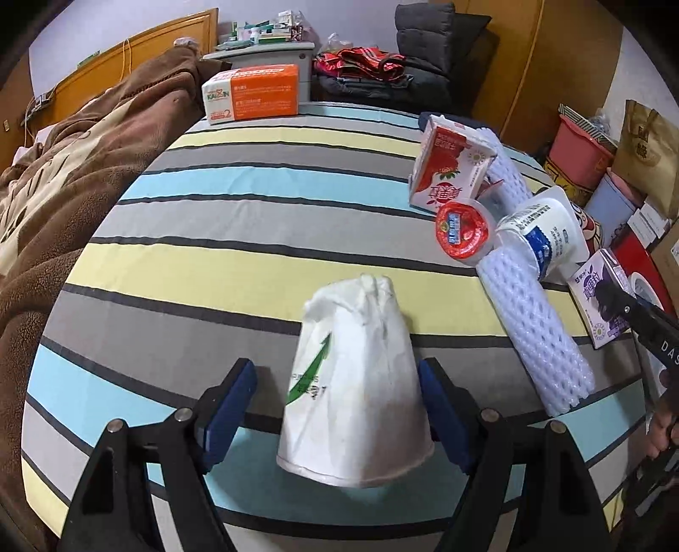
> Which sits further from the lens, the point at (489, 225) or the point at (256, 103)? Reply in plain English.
Comparing the point at (256, 103) with the point at (489, 225), the object at greater depth is the point at (256, 103).
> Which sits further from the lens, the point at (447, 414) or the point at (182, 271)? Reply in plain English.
Comparing the point at (182, 271) with the point at (447, 414), the object at greater depth is the point at (182, 271).
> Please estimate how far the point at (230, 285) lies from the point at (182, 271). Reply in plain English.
Between the point at (230, 285) and the point at (182, 271), the distance is 3.7 cm.
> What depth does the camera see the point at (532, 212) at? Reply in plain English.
The point at (532, 212) has a depth from the camera of 13.7 cm.
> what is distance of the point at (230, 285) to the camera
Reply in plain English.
The z-distance from the camera to the point at (230, 285) is 14.3 cm.
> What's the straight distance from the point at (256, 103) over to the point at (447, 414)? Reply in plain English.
Between the point at (256, 103) and the point at (447, 414), the distance is 36.5 cm.
